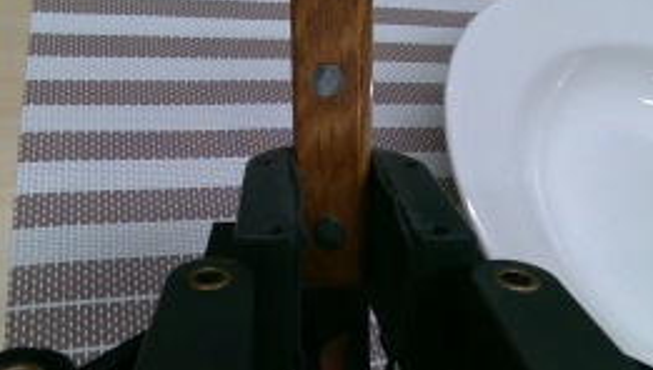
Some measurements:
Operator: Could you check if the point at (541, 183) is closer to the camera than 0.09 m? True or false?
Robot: false
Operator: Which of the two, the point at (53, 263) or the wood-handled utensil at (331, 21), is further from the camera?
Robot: point at (53, 263)
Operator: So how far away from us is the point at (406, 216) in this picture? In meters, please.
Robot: 0.083
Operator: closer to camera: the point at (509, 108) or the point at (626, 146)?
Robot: point at (509, 108)
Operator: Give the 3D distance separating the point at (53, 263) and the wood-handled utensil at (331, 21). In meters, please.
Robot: 0.106
